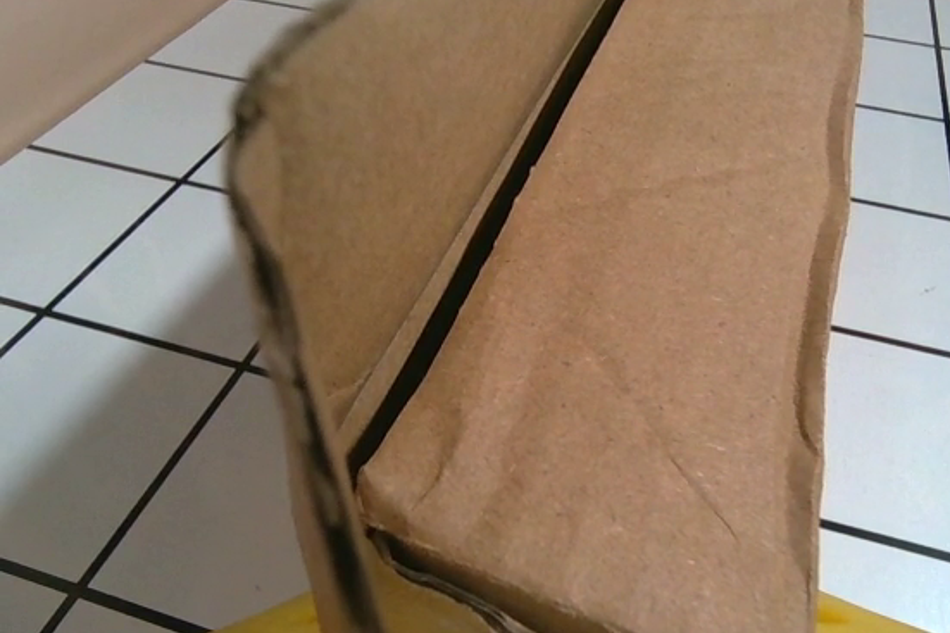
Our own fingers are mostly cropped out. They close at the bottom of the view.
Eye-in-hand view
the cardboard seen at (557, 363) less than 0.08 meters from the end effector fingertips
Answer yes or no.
yes

